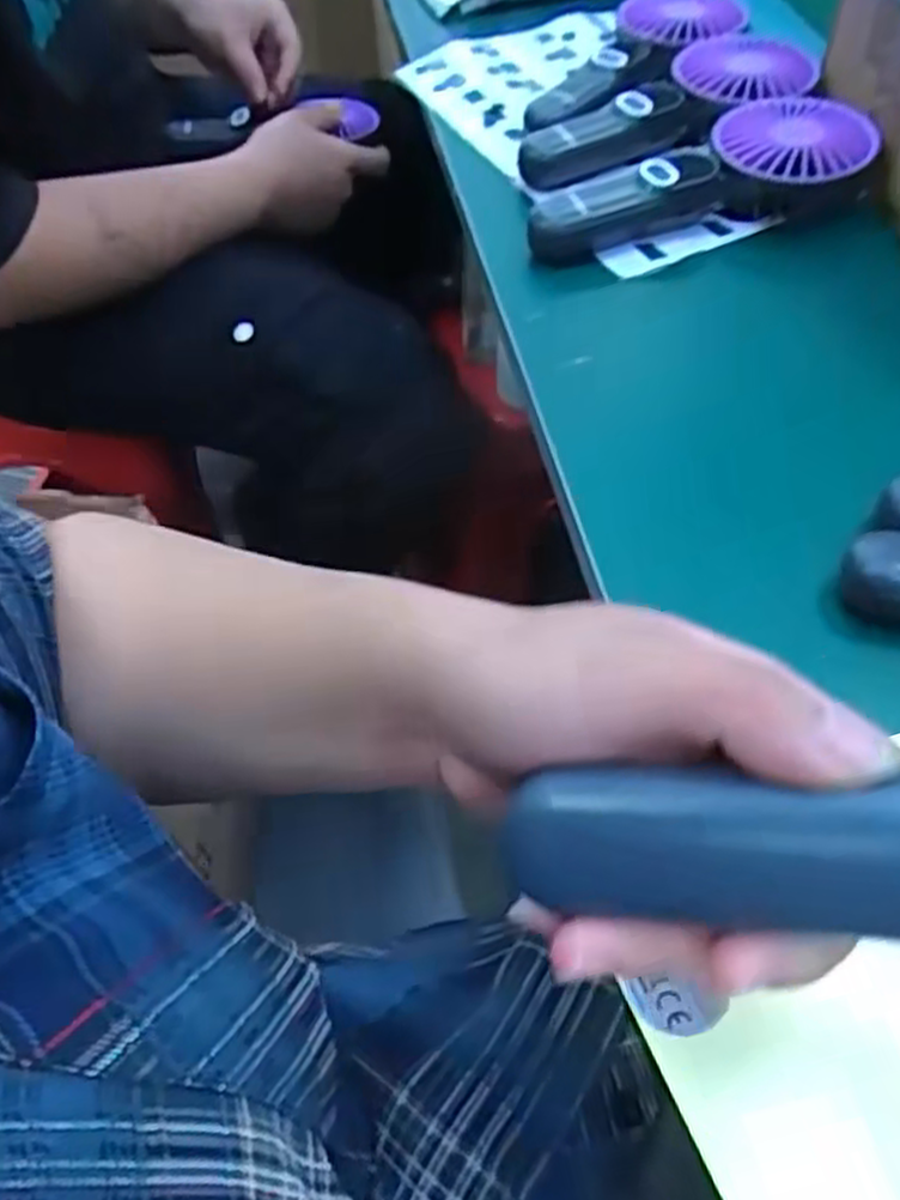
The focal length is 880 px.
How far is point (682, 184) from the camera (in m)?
0.46
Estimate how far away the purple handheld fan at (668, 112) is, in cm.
51.9
